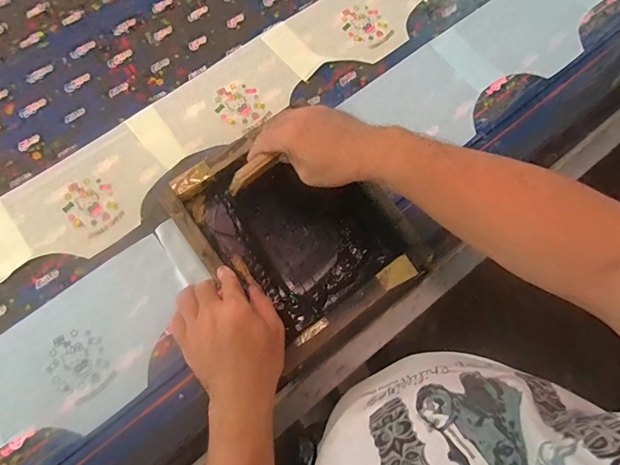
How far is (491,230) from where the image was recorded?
38.1 centimetres

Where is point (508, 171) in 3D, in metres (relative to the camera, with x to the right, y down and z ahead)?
(0.183, -0.056, 0.376)

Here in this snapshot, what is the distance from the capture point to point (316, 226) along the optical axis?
1.836 ft

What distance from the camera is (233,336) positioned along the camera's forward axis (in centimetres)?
38.9

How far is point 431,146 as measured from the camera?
391mm

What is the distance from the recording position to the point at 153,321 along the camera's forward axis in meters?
0.496

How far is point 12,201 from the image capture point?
1.737 ft

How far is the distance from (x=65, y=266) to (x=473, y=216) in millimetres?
509

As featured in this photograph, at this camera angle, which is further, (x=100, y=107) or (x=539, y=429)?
(x=100, y=107)

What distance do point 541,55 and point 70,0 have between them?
80.5 centimetres

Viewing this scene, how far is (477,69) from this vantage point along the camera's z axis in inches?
25.89

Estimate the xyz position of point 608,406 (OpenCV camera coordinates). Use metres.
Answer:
(0.287, 0.168, 0.396)

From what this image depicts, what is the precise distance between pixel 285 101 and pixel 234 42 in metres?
0.147

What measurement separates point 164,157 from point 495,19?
0.588 m

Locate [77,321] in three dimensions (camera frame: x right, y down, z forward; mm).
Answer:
(-303, 115, 491)

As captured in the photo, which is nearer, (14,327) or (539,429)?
(539,429)

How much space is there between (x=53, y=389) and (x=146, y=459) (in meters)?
0.146

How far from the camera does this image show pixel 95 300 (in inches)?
19.62

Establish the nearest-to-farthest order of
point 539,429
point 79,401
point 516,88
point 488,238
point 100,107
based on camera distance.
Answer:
point 539,429 < point 488,238 < point 79,401 < point 100,107 < point 516,88

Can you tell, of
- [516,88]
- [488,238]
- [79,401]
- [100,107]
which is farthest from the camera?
[516,88]

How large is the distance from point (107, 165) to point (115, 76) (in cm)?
15.7

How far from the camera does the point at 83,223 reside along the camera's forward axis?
53.4cm

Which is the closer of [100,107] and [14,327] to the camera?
[14,327]
